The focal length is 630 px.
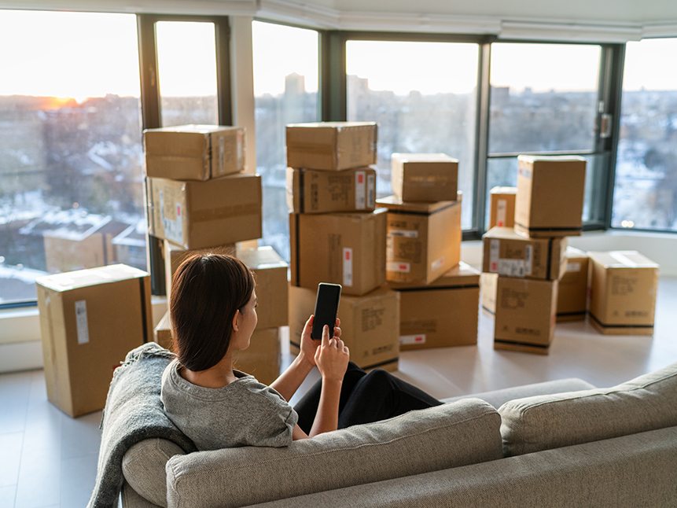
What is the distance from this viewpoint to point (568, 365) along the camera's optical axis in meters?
3.38

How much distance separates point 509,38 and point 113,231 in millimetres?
3144

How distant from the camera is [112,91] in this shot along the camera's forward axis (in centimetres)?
337

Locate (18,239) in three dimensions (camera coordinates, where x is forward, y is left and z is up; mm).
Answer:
(3305, 1668, 76)

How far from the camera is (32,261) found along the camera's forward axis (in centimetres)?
336

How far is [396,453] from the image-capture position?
46.3 inches

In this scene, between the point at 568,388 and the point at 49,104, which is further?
the point at 49,104

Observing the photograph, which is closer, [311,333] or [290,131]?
[311,333]

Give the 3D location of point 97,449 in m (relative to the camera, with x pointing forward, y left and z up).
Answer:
(2.50, 0.95, -0.77)

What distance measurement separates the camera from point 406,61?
4.52m

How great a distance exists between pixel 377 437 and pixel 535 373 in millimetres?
2309

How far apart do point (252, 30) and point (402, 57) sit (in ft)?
4.40

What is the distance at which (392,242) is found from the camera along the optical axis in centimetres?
352

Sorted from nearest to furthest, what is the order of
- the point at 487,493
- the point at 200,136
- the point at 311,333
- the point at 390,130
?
the point at 487,493 → the point at 311,333 → the point at 200,136 → the point at 390,130

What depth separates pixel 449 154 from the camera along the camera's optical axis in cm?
483

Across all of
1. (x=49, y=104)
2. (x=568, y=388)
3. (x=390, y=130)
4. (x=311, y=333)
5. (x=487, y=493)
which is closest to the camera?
(x=487, y=493)

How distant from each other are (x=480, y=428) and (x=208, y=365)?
551 mm

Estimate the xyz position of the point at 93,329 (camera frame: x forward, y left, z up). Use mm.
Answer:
(2775, 1074, -329)

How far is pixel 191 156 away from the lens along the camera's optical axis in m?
2.75

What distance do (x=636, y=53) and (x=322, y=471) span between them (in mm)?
4970

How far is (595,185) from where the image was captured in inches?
207

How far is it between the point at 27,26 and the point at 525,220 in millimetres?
2768

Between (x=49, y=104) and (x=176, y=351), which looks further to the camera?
(x=49, y=104)
